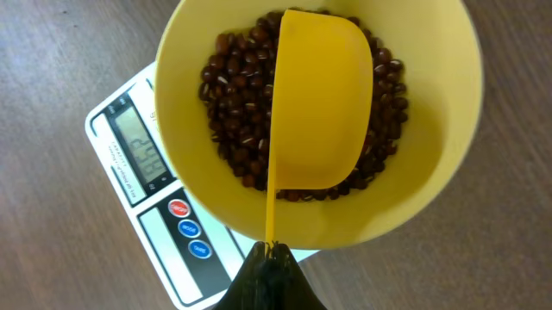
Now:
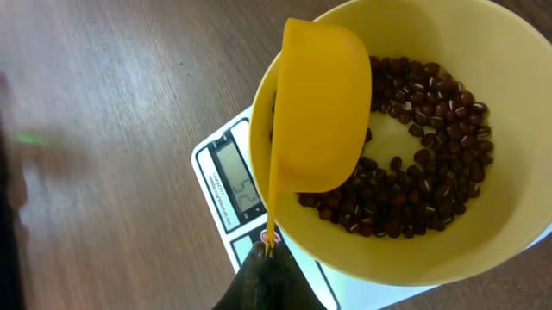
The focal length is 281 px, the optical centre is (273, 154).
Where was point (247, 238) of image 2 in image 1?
[155, 210]
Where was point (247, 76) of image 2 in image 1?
[149, 30]
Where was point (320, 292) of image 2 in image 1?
[231, 257]
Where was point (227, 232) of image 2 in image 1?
[132, 205]
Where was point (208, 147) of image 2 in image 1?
[104, 113]
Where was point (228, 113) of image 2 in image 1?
[129, 74]
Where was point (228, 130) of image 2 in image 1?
[126, 92]
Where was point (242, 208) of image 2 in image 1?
[148, 179]
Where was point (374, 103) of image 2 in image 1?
hidden
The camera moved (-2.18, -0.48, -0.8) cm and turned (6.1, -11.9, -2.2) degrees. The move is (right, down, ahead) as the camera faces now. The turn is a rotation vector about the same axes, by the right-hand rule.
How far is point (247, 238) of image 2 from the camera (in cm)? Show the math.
Same point in image 1: (155, 210)
Lens distortion: small
With the camera's turn undone = (155, 210) rotated by (-6.1, 11.9, 2.2) degrees = (214, 234)
Shift in x = 214 - 247 = -33 px
Pixels from centre = 214 - 273 = -59 px
Depth = (focal length * move right - pixels from centre * move ahead) / shift = (281 * (-2.18) - (-59) * (-0.8)) / (-33) = (-612.58 - 47.2) / (-33) = -659.78 / (-33) = 20.0 cm
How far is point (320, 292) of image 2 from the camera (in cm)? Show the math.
Same point in image 1: (231, 257)
Lens distortion: small
With the camera's turn undone = (231, 257) rotated by (-6.1, 11.9, 2.2) degrees = (285, 291)
Shift in x = 285 - 320 = -35 px
Pixels from centre = 285 - 273 = 12 px
Depth = (focal length * move right - pixels from centre * move ahead) / shift = (281 * (-2.18) - 12 * (-0.8)) / (-35) = (-612.58 - (-9.6)) / (-35) = -602.98 / (-35) = 17.2 cm
